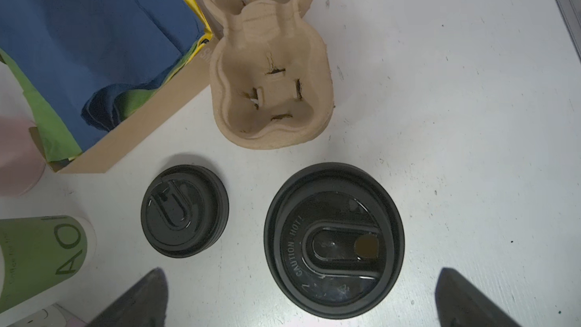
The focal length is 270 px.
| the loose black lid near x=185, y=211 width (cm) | 8.7 |
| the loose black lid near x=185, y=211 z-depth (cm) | 26.5 |
